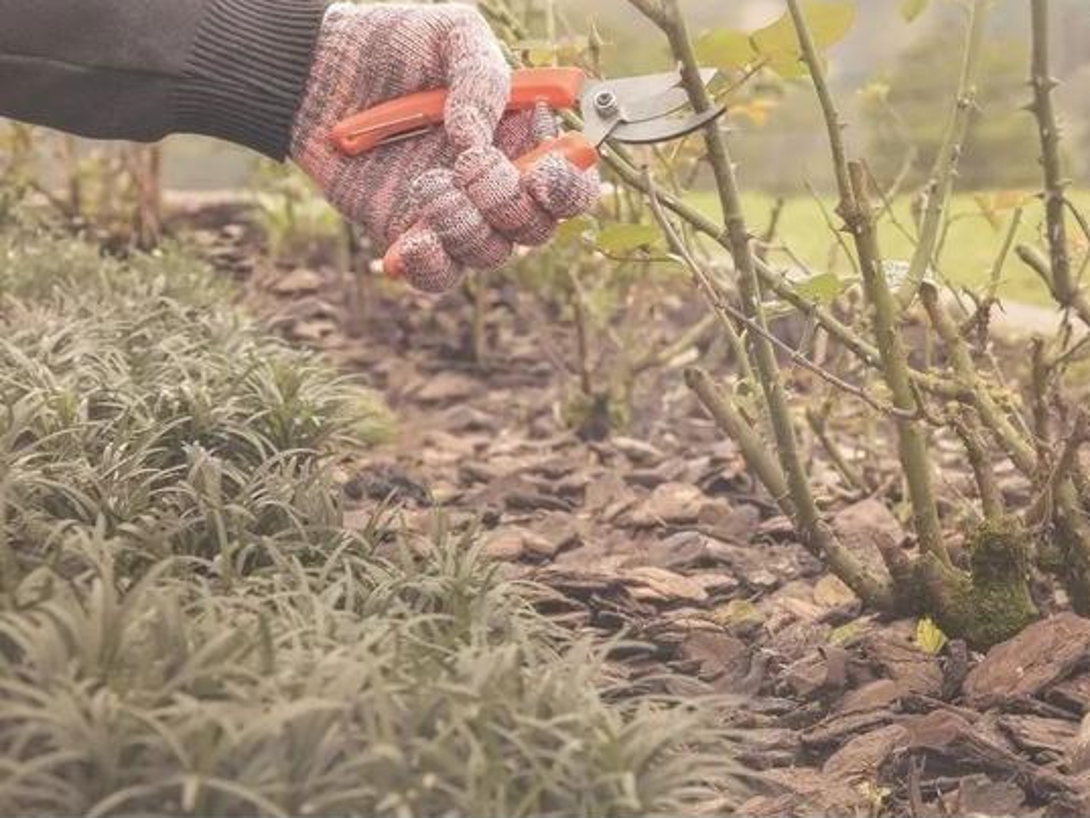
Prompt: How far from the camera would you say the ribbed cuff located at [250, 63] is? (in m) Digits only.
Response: 1.316

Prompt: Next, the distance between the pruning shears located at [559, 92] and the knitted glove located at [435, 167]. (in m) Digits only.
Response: 0.072

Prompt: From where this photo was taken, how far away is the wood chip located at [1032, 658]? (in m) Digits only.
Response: 1.326

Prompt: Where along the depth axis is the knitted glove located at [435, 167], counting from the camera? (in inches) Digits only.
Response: 52.1

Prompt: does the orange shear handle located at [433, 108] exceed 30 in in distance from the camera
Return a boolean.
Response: True

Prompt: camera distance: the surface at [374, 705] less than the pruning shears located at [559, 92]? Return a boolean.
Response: True

